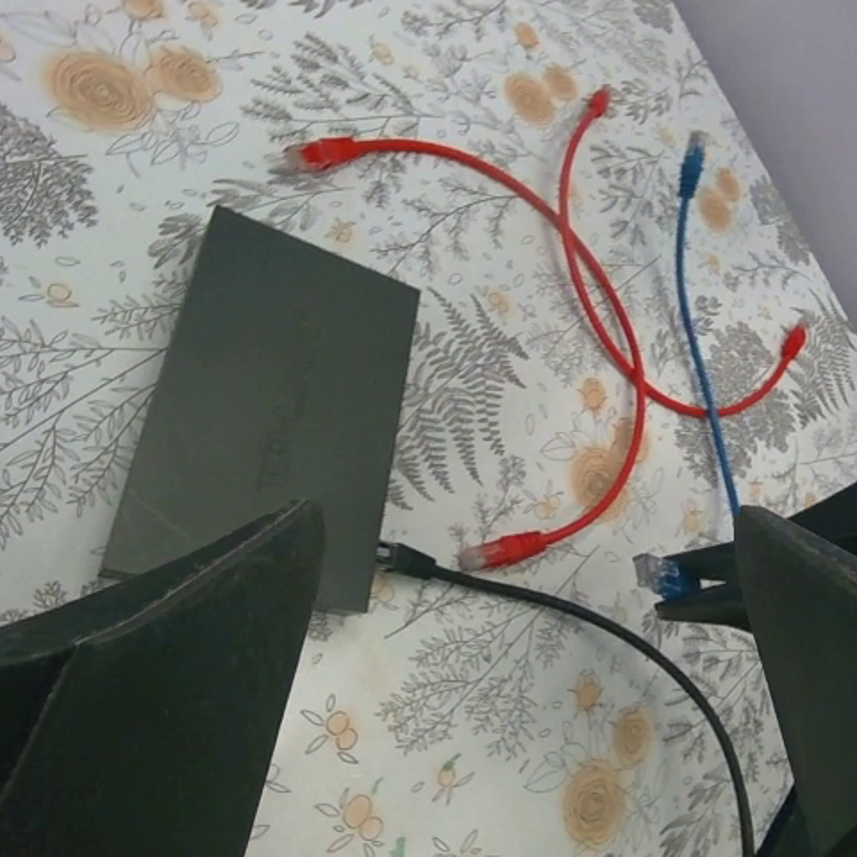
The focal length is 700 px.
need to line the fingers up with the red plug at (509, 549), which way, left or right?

left

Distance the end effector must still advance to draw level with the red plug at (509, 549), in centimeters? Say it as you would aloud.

ten centimetres

